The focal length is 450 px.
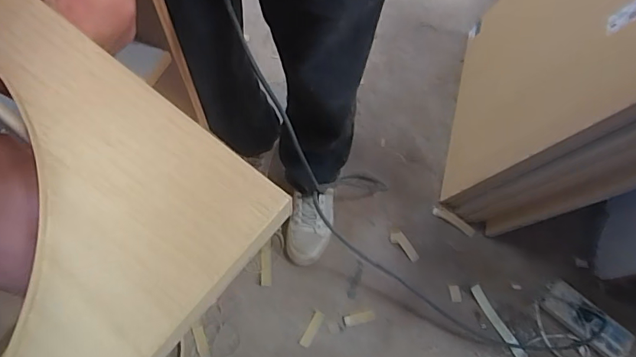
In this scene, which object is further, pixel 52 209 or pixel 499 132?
pixel 499 132

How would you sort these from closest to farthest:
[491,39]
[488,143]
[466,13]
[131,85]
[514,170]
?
1. [131,85]
2. [514,170]
3. [488,143]
4. [491,39]
5. [466,13]

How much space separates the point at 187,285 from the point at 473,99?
1.18 meters

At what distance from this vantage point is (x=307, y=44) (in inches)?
23.46

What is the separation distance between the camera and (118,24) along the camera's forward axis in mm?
198

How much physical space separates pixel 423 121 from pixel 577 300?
56.2 centimetres

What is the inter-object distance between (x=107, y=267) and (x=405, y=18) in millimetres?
1431

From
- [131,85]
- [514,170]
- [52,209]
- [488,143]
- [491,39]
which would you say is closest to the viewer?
[52,209]

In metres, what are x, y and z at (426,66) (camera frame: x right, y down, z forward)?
(0.317, -0.329, 1.329)

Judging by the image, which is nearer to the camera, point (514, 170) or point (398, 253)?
point (514, 170)

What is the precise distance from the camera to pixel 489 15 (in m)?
1.27

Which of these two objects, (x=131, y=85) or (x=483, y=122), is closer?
(x=131, y=85)

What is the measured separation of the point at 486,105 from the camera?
3.720 ft

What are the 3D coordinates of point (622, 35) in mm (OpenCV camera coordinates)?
(534, -252, 802)

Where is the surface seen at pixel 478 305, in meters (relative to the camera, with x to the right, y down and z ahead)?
(0.364, 0.289, 1.032)

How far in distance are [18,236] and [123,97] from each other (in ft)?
0.25

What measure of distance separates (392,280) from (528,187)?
366mm

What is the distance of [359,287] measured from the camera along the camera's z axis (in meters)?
1.05

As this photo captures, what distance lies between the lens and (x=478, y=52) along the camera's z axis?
127.0 cm

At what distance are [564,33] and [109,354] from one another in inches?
42.58

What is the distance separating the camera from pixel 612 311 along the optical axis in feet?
3.37

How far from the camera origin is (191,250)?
0.14 meters

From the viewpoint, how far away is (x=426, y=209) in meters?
1.13
